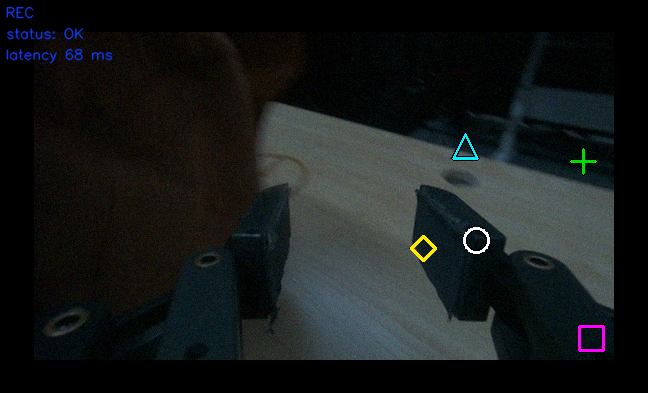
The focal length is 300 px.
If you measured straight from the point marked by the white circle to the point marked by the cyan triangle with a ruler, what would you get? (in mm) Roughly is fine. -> 1926 mm
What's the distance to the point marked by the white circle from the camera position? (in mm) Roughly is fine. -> 69 mm
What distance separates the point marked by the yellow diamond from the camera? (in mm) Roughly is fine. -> 96 mm
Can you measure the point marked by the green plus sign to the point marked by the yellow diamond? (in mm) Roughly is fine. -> 2021 mm
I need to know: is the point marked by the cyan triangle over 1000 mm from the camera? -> yes
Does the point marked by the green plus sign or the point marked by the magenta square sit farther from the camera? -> the point marked by the green plus sign
